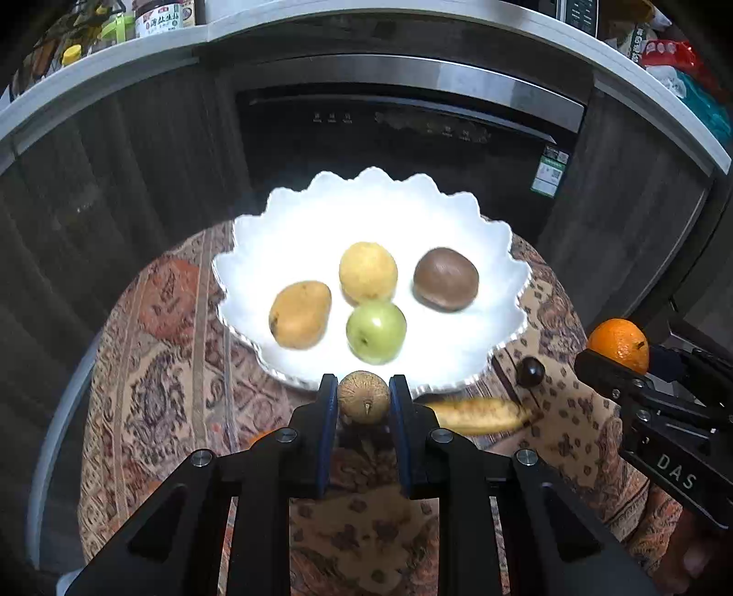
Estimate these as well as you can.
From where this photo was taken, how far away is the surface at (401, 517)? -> It's 16.1 cm away.
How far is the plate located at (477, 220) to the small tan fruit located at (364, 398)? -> They're about 25.4 cm apart.
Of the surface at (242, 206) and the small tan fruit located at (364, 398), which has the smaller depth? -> Should be the small tan fruit located at (364, 398).
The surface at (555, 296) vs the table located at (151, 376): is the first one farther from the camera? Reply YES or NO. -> YES
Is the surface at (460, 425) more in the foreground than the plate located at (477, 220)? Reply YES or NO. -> YES
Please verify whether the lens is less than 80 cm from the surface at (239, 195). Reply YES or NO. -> YES
